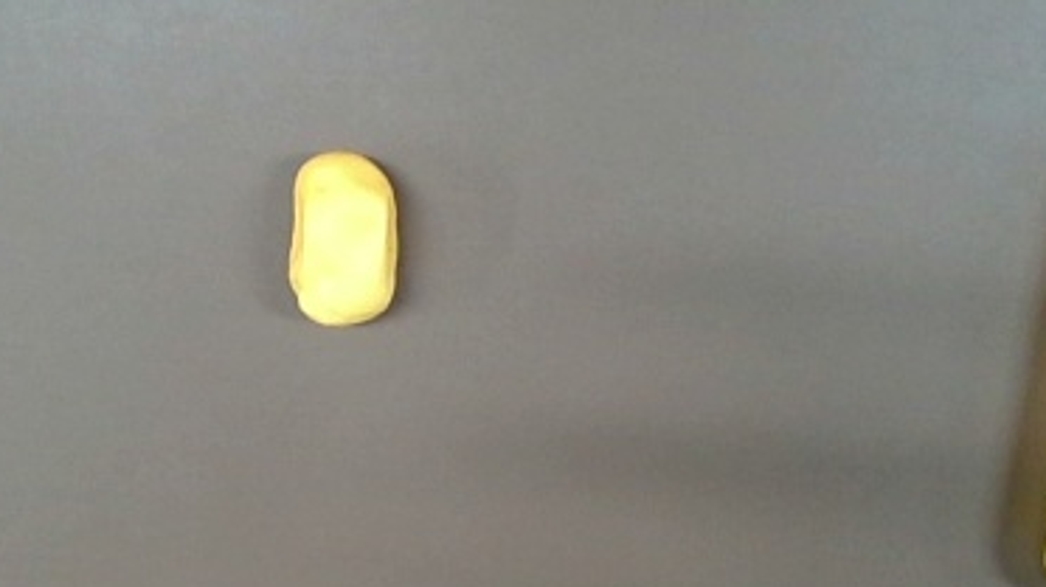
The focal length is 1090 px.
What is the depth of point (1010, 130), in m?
0.578
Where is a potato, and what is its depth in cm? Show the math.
Position in the image: (347, 242)
Endpoints: (344, 153), (344, 327)
Size in pixels = 327 - 153 = 174 px
Actual size ≈ 9.2 cm
Depth = focal length · actual size / size in pixels = 1090 · 9.2 / 174 = 57.6 cm
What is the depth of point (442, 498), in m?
0.641
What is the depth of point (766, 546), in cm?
63.6
